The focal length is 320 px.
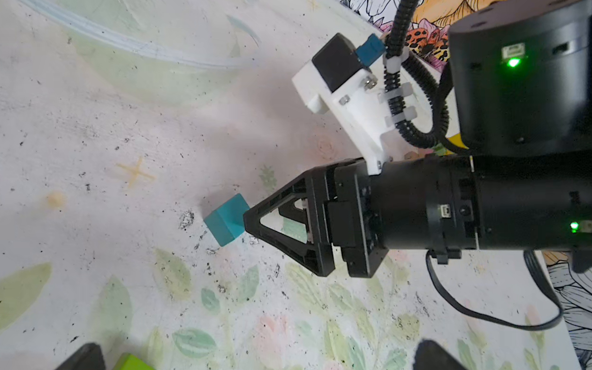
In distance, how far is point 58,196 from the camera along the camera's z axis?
0.225m

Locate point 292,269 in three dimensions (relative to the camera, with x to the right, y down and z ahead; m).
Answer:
(-0.006, 0.080, 0.330)

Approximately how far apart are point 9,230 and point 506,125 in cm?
30.2

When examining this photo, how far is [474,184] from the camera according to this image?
0.191 metres

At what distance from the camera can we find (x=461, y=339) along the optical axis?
0.454m

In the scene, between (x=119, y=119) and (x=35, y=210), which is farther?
(x=119, y=119)

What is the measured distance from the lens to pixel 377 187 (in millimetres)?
214

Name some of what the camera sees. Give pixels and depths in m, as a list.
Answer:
- blue plug [370,47]: 0.214 m
- green light [513,62]: 0.144 m
- white bracket [354,113]: 0.217 m

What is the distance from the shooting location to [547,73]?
0.143m

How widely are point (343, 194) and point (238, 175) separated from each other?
16.2cm

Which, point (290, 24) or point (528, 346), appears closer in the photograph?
point (290, 24)

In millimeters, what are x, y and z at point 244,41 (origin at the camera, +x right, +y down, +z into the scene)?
(-69, -176, 412)

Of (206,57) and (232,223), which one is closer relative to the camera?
(232,223)

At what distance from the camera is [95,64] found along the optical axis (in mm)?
279

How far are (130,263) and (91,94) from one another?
0.145m

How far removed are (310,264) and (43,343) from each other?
182 millimetres

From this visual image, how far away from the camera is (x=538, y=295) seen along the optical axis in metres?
0.632

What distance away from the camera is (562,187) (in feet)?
0.566
